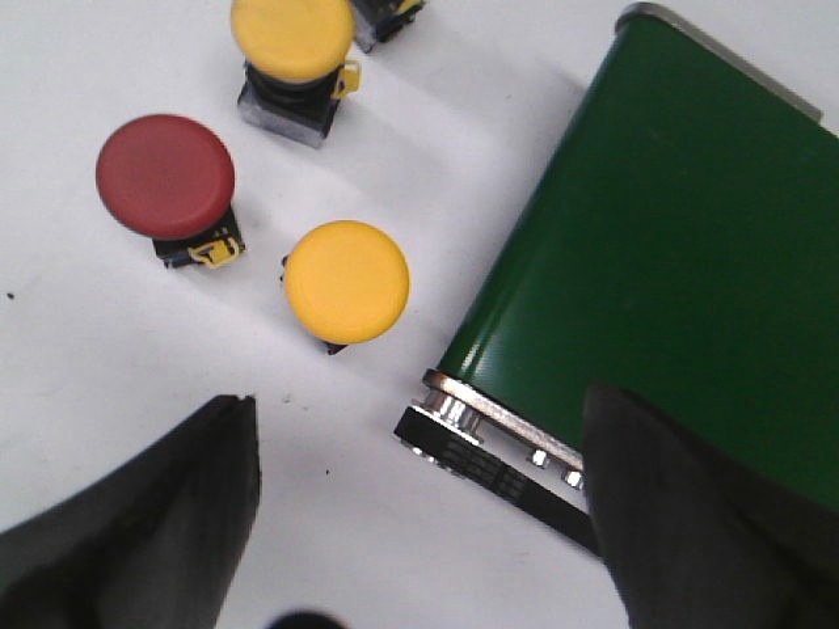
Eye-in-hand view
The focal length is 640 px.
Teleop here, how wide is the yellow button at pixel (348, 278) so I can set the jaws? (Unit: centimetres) 3.8 cm.
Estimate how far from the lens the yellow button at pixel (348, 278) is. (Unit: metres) 0.195 m.
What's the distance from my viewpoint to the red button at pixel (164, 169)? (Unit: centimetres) 19.0 cm.
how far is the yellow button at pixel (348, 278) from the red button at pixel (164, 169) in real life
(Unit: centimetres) 6.2 cm.
